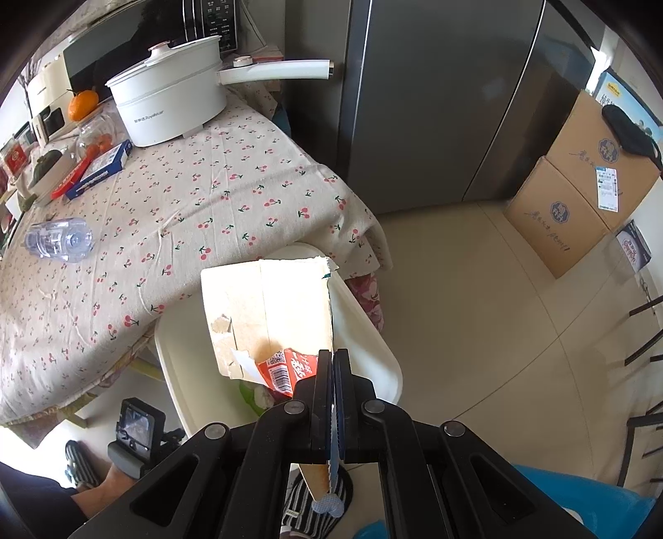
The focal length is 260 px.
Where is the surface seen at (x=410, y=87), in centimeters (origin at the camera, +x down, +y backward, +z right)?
(-35.5, -32.3, 13.4)

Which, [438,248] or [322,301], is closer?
[322,301]

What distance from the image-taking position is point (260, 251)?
0.243 m

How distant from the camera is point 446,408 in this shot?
46.5 cm

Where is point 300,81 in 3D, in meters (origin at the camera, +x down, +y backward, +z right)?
(-0.570, -0.515, -0.089)

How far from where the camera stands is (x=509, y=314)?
577 millimetres

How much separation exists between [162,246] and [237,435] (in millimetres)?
244

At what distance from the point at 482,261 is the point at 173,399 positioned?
0.769 metres

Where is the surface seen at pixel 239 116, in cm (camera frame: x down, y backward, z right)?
(-33.3, -37.6, -17.8)

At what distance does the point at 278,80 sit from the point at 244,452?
81.1 cm

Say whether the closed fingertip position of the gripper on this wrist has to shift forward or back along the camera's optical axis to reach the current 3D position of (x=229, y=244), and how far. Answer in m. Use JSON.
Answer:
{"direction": "forward", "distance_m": 0.103}

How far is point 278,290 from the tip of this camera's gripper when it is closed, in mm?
51

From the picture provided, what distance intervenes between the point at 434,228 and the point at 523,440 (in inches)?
25.16

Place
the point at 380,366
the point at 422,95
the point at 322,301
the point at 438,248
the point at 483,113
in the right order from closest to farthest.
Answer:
1. the point at 322,301
2. the point at 380,366
3. the point at 422,95
4. the point at 483,113
5. the point at 438,248

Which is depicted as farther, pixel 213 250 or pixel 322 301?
pixel 213 250

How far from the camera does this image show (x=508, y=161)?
0.574 m

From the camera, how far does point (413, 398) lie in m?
0.475

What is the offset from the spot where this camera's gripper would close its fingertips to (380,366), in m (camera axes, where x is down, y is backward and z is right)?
(0.041, -0.125, 0.048)

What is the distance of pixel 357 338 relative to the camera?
0.868 ft

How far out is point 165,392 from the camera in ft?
1.423

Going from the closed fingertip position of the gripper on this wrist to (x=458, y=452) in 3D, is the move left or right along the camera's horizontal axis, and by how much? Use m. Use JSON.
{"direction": "right", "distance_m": 0.034}

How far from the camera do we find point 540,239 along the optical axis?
0.653 metres

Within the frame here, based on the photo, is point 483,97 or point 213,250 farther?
point 483,97

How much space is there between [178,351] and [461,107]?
64.6 centimetres

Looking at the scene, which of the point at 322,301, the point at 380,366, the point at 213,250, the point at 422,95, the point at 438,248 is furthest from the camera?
the point at 438,248

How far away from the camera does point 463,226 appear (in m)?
0.704

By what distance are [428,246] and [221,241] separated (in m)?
0.565
